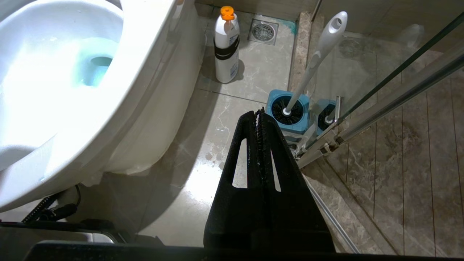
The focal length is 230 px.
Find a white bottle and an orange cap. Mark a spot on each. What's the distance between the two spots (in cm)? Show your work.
White bottle: pixel (226, 29), depth: about 55.5 cm
Orange cap: pixel (229, 15), depth: about 52.6 cm
Difference in the image plane: about 2.0 cm
Depth difference = 55.5 - 52.6 = 2.9 cm
Straight-line distance = sqrt(difference in the image plane^2 + depth difference^2) = sqrt(2.0^2 + 2.9^2) = 3.5 cm
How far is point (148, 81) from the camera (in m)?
0.37
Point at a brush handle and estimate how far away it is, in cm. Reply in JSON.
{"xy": [334, 30], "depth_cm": 32.3}
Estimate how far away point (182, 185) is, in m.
0.67
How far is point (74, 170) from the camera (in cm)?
30.7
